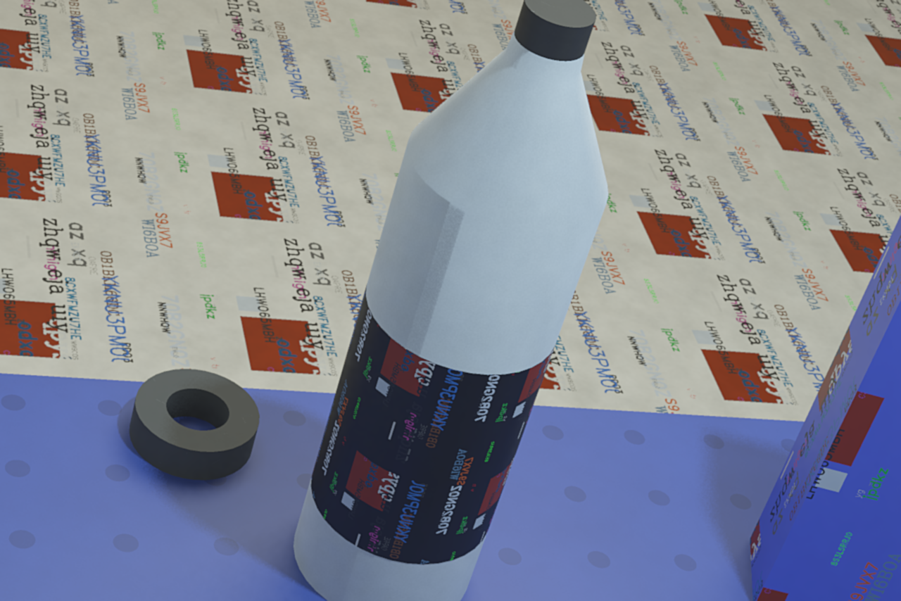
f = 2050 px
direct distance the spot at (455,595)–the bottle @ (457,321) (metres) = 0.17
the bottle @ (457,321) observed depth (metres) = 0.86
further back: the spot at (207,224) or the spot at (479,443) = spot at (207,224)
measured distance the spot at (657,264) to the spot at (207,224) (metres) = 0.66
